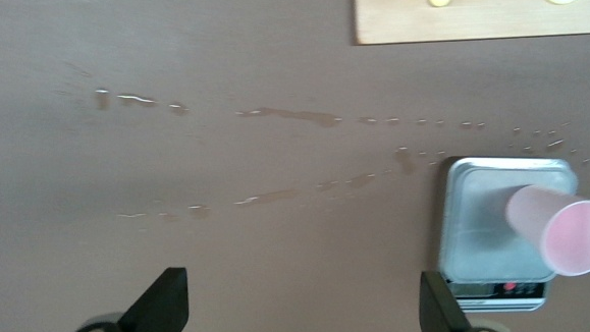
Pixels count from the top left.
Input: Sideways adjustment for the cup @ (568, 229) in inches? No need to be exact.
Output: 9 inches to the right
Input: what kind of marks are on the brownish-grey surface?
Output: wet droplets and streaks
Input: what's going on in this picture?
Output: a pink cup lies on its side on a small digital scale, on a brownish-grey surface with splashes of liquid, with two black gripper fingers at the bottom edge and part of a light wooden board at the top right.
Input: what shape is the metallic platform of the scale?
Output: square with rounded corners
